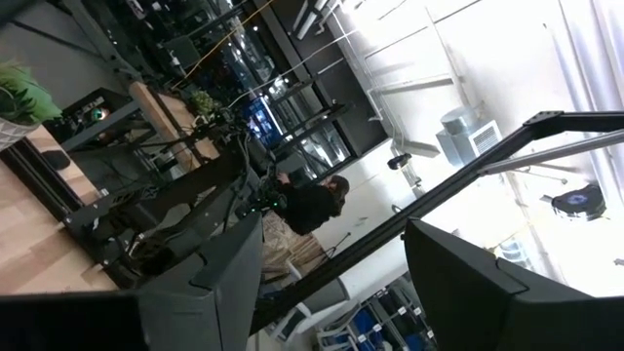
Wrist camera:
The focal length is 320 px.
* **closer: the spot at 337,66 or the spot at 456,24:** the spot at 456,24
* **the spot at 464,15 distance from lens:** 2.54 m
* **3D dist the spot at 572,266 to the spot at 456,24:** 2.40 m
* **the spot at 473,47 range from camera:** 2.63 m
* **farther from camera (the spot at 60,81 vs the spot at 144,65):** the spot at 144,65
* **the spot at 572,266 depth value:** 2.82 m
* **the spot at 144,65–the spot at 473,47 distance:** 4.31 m
